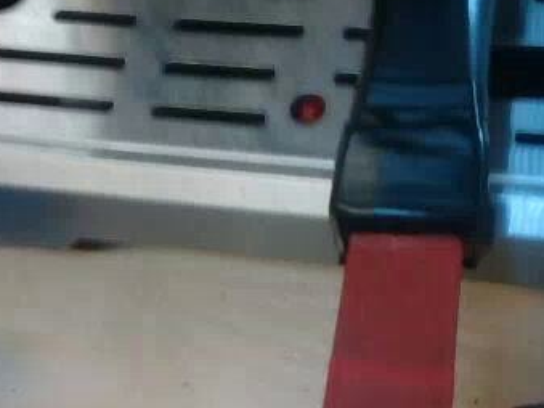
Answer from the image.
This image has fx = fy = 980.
Q: dist the small red light at 310,110 to the point at 440,216 in cm?
A: I get 14.0 centimeters.
Q: Depth estimate for the point at 262,326, please. Use cm.
A: I'd say 33.1 centimeters.
Q: distance from camera to the drip tray at 158,47 in cm?
A: Estimated at 31.6 centimeters.
Q: I need to know: is the point at 82,373 nearer the camera than the point at 440,216 is?
A: no
Q: Guess how far the small red light at 310,110 is from the lens. Use cm.
A: The camera is 29.7 centimeters from the small red light at 310,110.
Q: Looking at this photo, what's the depth of the point at 158,309 in cm?
A: Depth: 34.1 centimeters.
